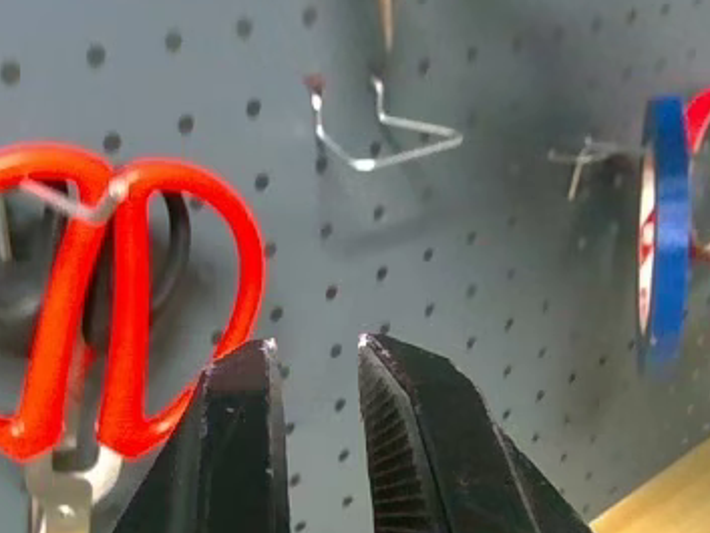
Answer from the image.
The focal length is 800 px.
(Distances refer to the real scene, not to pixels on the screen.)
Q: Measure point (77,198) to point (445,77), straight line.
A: The distance is about 15.5 centimeters.
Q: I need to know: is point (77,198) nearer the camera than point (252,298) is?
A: yep
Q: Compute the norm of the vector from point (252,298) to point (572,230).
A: Roughly 19.5 centimeters in a straight line.
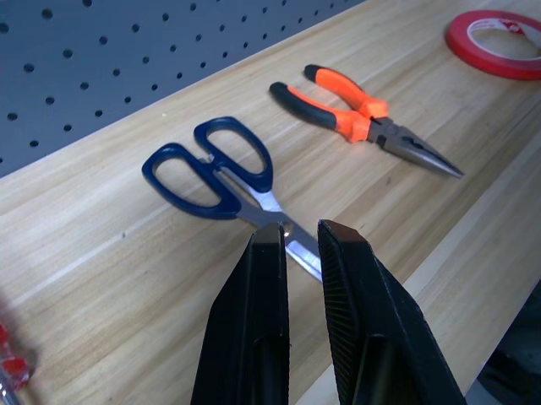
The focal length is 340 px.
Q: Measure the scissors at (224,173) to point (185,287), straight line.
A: The distance is about 8.5 centimeters.
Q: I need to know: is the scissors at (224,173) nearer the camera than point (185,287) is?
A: nope
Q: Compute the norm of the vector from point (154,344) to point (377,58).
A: Roughly 30.9 centimeters in a straight line.
